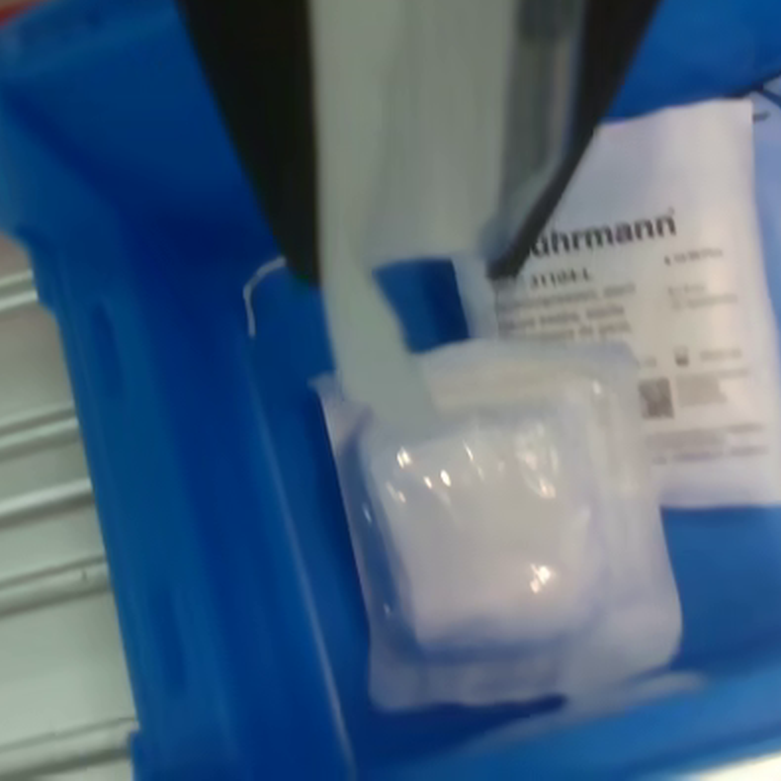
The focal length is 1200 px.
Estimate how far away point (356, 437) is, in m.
0.265
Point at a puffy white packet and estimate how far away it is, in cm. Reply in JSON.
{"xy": [501, 546], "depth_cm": 24.3}
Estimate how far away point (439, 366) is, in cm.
26.1
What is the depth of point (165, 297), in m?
0.278
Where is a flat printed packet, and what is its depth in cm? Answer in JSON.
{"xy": [689, 309], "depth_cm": 26.0}
